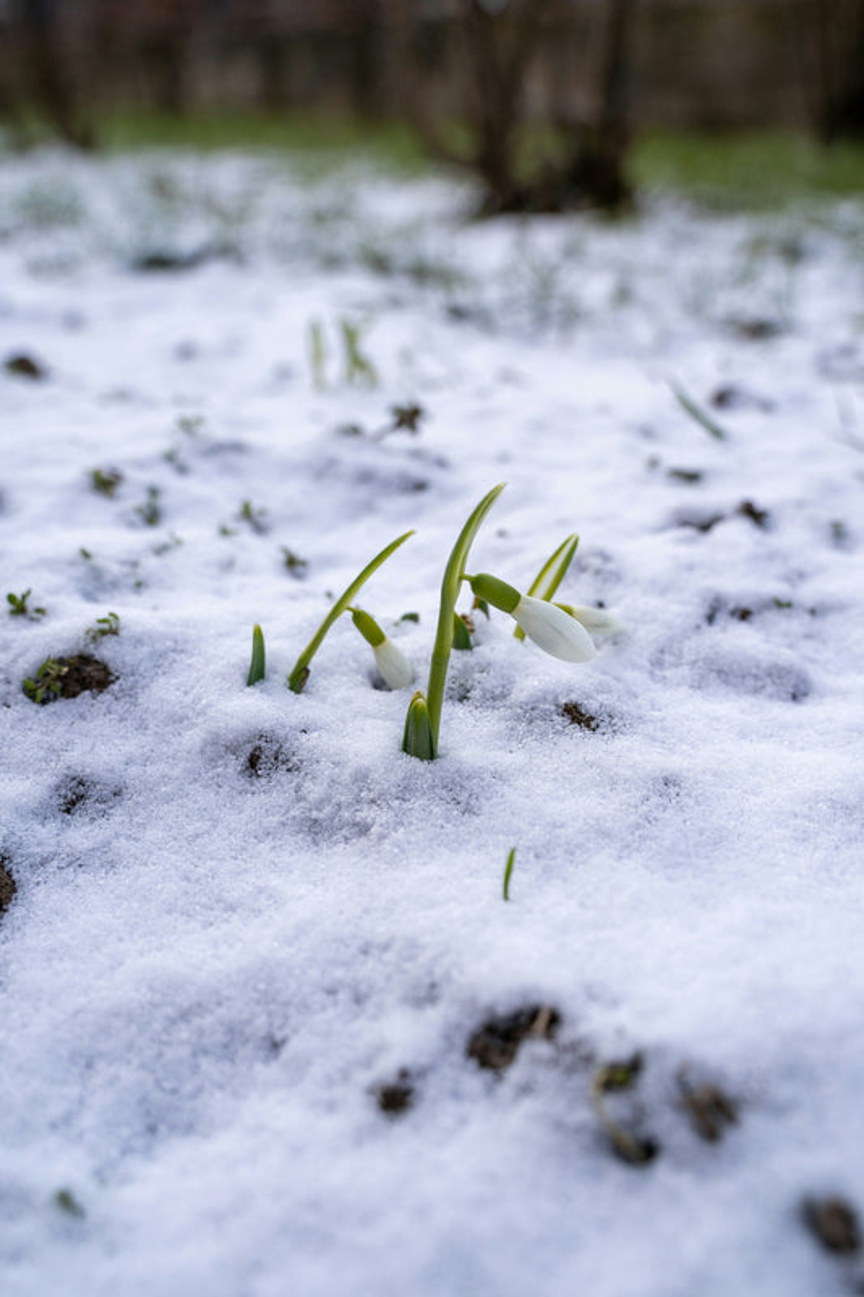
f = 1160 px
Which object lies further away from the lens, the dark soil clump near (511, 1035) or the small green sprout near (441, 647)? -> the small green sprout
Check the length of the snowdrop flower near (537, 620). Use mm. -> 34 millimetres
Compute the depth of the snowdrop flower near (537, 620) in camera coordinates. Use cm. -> 25.9 centimetres
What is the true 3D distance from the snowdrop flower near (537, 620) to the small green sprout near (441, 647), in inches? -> 0.9 inches
